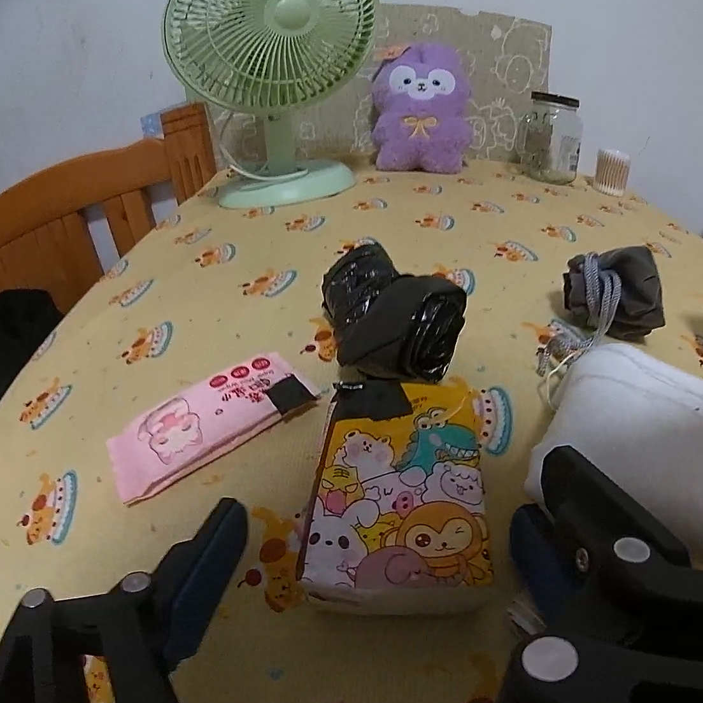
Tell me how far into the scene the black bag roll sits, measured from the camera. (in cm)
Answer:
14.3 centimeters
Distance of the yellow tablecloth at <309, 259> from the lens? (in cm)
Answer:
26.8 centimeters
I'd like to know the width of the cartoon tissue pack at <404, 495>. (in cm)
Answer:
4.8 centimeters
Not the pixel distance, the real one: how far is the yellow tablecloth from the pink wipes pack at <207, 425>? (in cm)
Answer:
16.6 centimeters
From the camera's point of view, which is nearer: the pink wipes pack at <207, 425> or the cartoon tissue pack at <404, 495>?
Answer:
The cartoon tissue pack
